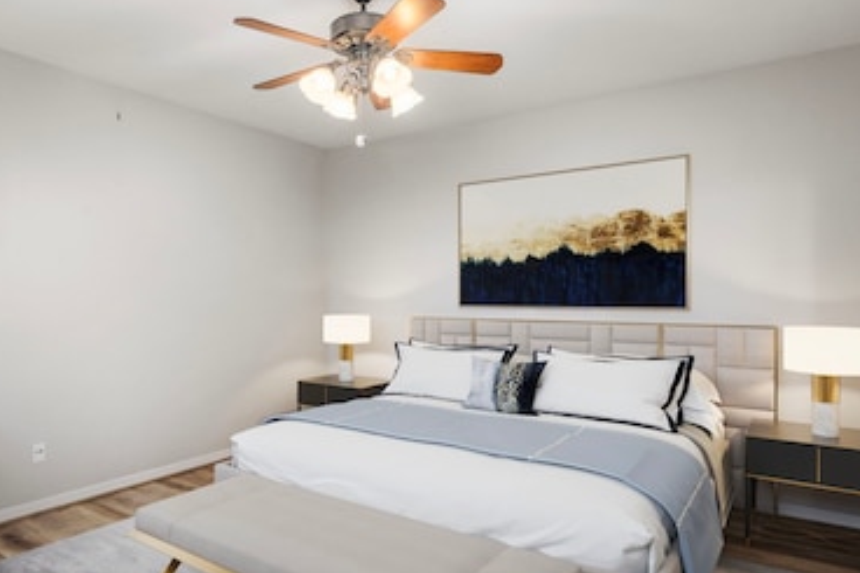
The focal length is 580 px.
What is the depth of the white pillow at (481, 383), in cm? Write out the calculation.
Opposite edges: (487, 356), (480, 409)
Actual span ≈ 33.3 cm
Span in the image = √((487 - 480)² + (409 - 356)²) = 53 px
Distance = focal length · actual span / span in the image = 580 · 33.3 / 53 = 364.4 cm
